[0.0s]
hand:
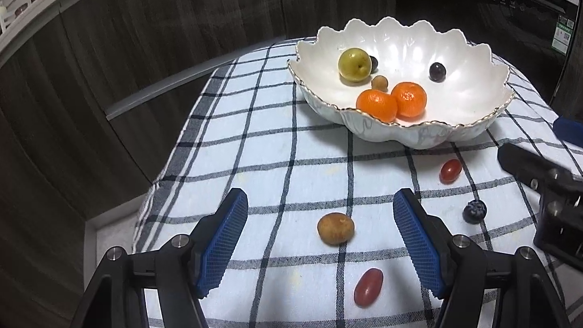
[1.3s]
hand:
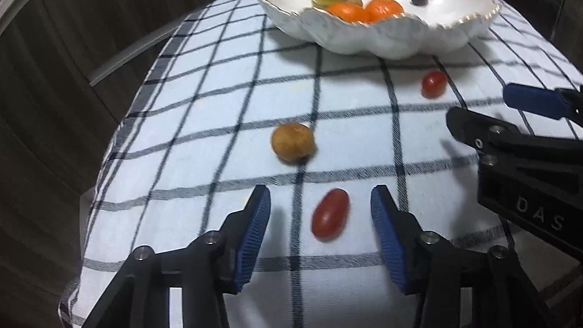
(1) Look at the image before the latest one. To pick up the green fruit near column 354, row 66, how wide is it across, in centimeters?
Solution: 4.8 centimetres
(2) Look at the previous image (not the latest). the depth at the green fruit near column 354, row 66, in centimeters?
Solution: 33.0 centimetres
